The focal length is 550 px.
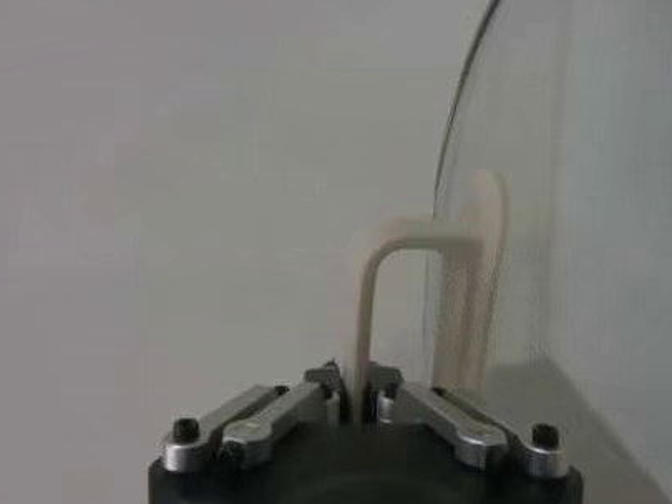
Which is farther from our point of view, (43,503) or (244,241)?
(43,503)

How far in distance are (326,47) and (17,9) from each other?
0.933 feet

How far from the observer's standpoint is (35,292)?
580mm

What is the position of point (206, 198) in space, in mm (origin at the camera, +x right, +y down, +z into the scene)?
(-131, -55, 548)

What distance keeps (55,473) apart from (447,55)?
65.0cm

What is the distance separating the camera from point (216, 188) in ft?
1.788

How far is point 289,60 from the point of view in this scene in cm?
50.5

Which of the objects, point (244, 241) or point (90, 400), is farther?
point (90, 400)

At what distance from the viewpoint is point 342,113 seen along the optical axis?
1.711 ft

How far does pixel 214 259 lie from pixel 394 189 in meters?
0.199

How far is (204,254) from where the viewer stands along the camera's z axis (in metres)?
0.568

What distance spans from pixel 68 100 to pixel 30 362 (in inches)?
11.71

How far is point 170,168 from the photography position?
53.8cm

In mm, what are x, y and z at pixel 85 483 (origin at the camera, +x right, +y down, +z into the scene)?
(-305, 281, 664)

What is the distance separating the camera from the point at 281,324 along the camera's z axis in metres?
0.594

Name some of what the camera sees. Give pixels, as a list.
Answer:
- handle (402, 244)

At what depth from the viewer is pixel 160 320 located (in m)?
0.593

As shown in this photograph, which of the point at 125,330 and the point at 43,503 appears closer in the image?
the point at 125,330
